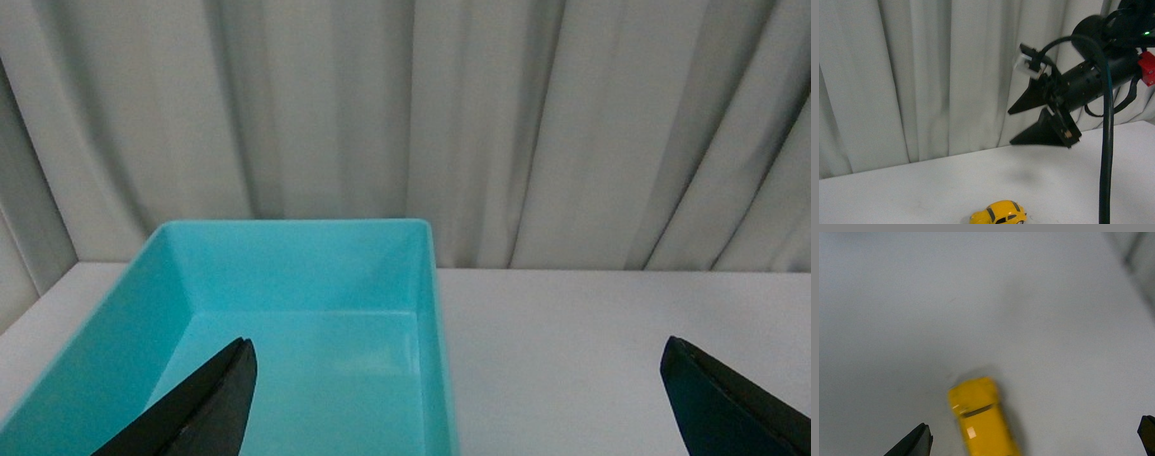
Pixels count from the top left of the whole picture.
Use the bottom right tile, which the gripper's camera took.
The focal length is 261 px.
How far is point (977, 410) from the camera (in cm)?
25.0
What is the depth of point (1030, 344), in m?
0.296
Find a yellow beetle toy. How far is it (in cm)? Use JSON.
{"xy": [984, 432], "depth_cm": 24.4}
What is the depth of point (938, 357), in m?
0.284
